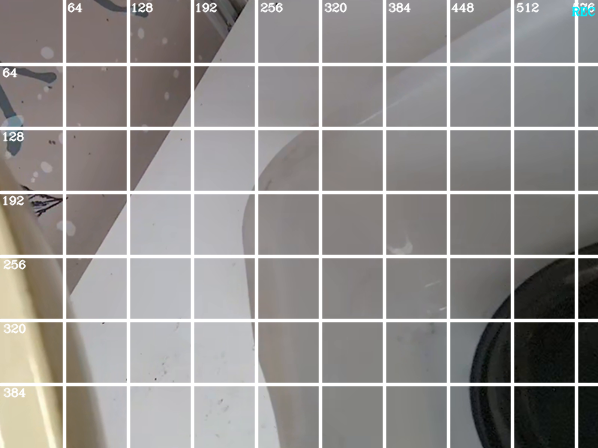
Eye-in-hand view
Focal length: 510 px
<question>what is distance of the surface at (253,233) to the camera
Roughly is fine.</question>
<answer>24 centimeters</answer>
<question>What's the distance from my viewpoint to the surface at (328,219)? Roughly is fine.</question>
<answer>27 centimeters</answer>
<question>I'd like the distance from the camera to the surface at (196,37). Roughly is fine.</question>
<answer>70 centimeters</answer>
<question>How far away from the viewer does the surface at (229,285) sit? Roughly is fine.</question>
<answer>44 centimeters</answer>
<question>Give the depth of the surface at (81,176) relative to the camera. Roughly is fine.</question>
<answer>61 centimeters</answer>
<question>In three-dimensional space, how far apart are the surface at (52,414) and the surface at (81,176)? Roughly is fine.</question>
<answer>60 centimeters</answer>
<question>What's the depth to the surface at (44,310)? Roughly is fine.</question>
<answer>7 centimeters</answer>
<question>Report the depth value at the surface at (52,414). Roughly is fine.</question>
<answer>7 centimeters</answer>
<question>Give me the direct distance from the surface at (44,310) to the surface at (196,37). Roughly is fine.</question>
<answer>68 centimeters</answer>
